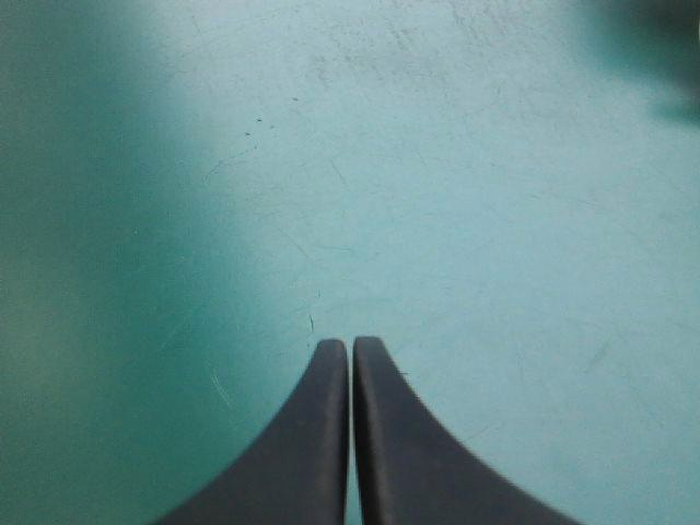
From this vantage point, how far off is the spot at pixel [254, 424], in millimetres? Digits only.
253
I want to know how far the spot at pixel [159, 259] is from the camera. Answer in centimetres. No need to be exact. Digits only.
30
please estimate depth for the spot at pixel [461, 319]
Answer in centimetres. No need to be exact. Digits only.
28
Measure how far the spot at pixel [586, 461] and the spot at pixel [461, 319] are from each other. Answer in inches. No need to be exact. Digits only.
3
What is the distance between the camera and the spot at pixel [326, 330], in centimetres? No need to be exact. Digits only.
28
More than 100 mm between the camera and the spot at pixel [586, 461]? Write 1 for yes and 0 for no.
1
